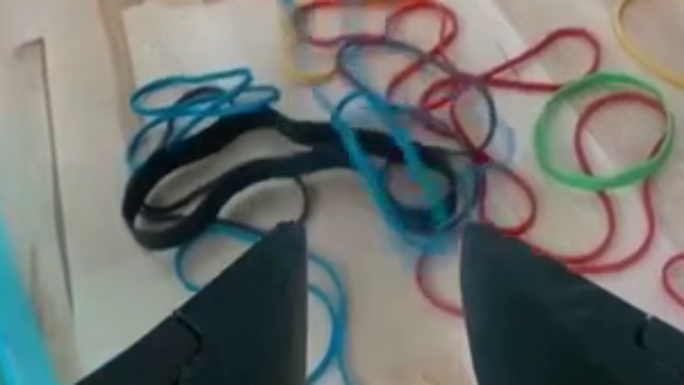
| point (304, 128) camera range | 12 inches |
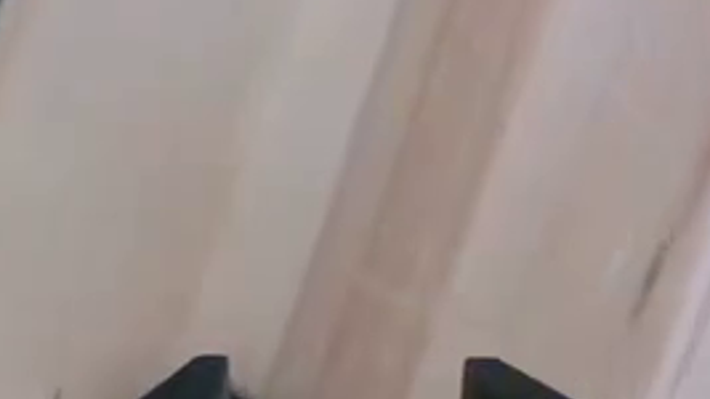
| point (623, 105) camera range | 7 inches |
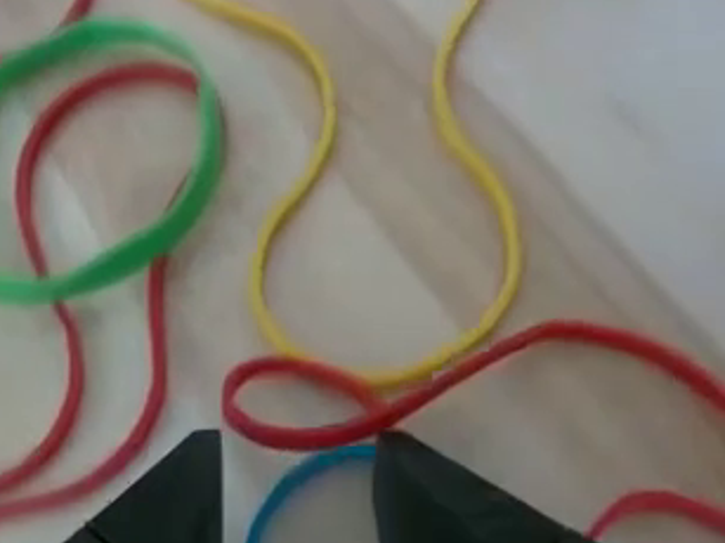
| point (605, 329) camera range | 5 inches |
